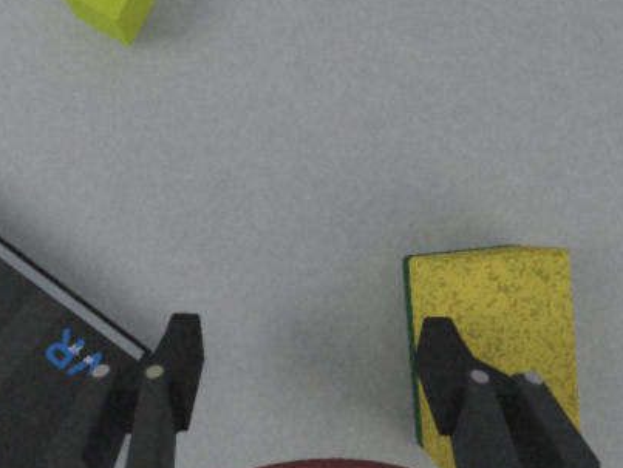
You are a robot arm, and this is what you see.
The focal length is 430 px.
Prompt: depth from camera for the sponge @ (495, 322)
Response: 16.8 centimetres.

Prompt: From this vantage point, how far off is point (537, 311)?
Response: 17.2 centimetres.

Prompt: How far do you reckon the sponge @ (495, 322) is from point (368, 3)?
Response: 14.3 centimetres.

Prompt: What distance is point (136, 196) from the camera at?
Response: 17.1 centimetres.

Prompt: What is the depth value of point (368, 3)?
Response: 19.0 centimetres.

